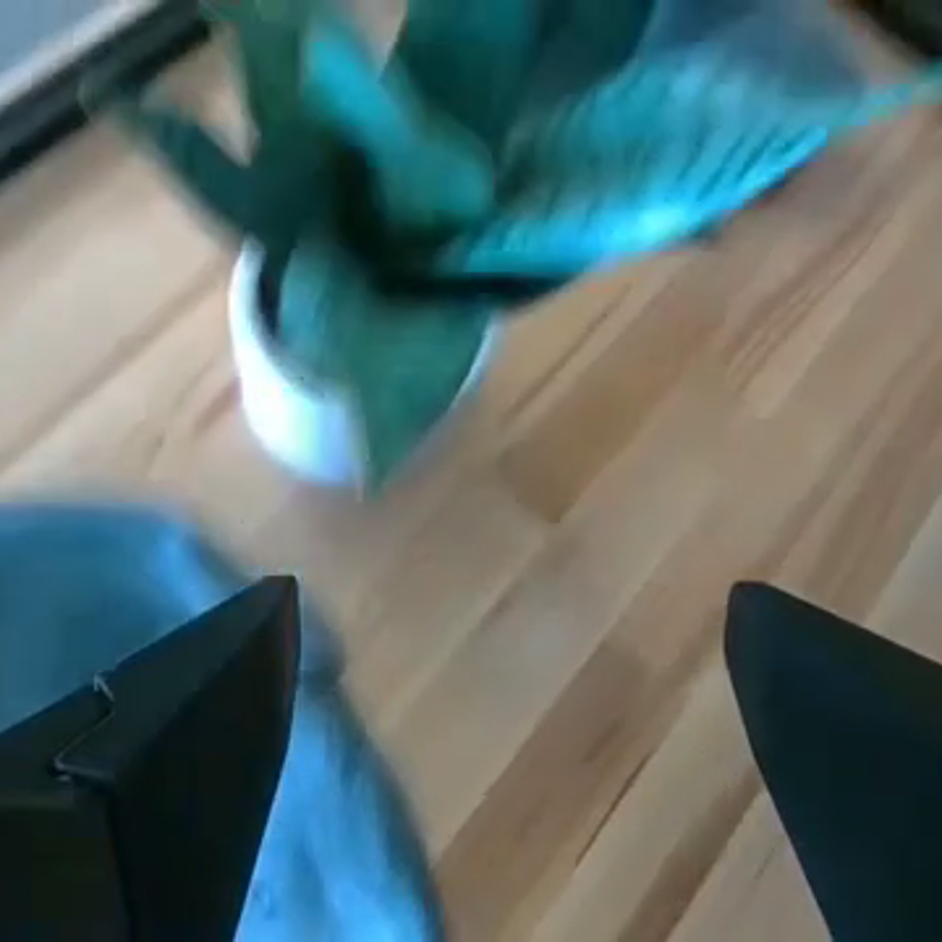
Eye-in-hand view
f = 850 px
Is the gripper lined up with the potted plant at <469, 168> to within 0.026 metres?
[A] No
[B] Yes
[A] No
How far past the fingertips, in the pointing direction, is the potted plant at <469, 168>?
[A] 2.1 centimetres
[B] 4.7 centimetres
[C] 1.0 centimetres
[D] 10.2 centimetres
[D] 10.2 centimetres
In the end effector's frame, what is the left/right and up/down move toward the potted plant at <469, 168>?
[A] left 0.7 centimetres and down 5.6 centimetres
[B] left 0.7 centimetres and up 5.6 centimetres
[B] left 0.7 centimetres and up 5.6 centimetres
